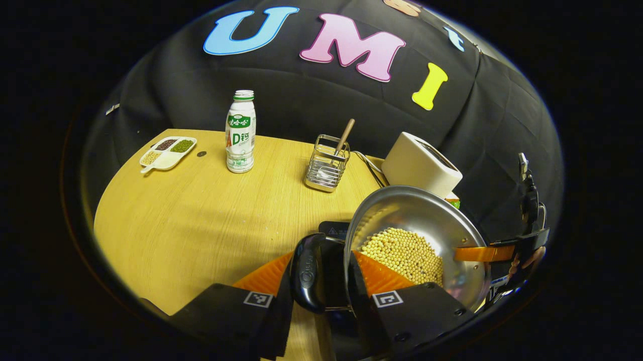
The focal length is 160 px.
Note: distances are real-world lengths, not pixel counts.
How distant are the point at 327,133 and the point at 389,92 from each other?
1.062 feet

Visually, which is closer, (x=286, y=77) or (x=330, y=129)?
(x=286, y=77)

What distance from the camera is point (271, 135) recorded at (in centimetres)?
57.5

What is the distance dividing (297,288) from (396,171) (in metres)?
0.419

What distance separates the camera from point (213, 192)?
269 mm

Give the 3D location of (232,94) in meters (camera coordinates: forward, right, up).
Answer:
(0.425, -0.317, 0.364)

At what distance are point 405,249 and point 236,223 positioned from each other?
0.913 ft

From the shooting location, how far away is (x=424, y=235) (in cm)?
23.5

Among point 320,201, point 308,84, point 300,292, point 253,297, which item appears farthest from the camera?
point 308,84

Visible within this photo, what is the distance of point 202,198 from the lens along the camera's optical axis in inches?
9.78

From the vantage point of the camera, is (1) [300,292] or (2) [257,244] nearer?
(1) [300,292]

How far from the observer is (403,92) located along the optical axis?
1.629 feet

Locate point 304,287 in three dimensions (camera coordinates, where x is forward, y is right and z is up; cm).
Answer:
(8.7, -1.1, -8.0)

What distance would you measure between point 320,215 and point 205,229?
0.212 meters

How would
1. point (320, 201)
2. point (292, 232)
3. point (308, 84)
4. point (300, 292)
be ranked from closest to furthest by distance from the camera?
point (300, 292)
point (292, 232)
point (320, 201)
point (308, 84)

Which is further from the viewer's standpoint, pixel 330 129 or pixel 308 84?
pixel 330 129

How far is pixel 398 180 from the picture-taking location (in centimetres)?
40.0

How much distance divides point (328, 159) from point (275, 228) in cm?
20.6

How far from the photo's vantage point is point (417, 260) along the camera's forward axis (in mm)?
191

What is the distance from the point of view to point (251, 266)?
0.186m

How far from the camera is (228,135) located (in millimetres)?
266

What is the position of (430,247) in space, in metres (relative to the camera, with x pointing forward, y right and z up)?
(0.217, 0.195, -0.129)

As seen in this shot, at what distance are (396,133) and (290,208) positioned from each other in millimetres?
618
